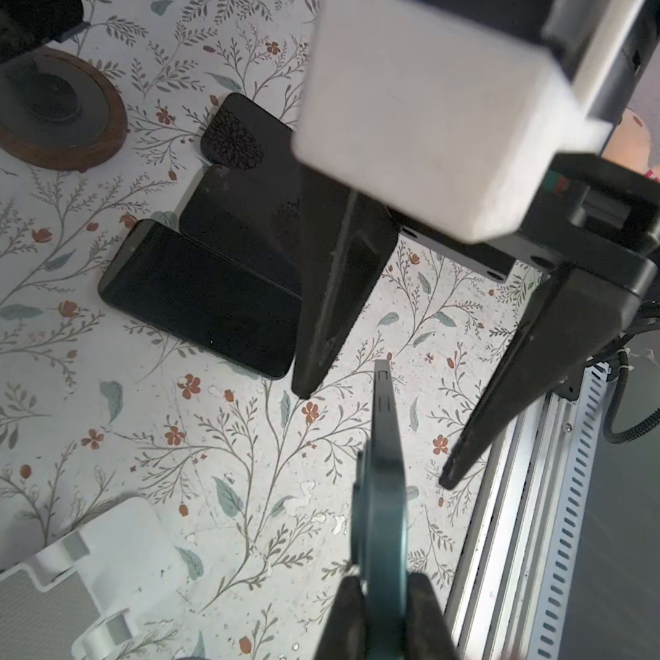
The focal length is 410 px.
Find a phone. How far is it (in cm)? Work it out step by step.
Position in the image: (172, 281)
Edges: (187, 340), (225, 255)
Apparent size = sqrt((225 - 187)^2 + (340 - 255)^2) = 93 px
Real size: about 7.2 cm
Distance from the camera = focal length * real size / apparent size = 410 * 7.2 / 93 = 31.7 cm
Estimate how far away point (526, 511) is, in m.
0.432
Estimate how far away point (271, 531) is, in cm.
32.2
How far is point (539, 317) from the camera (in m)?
0.119
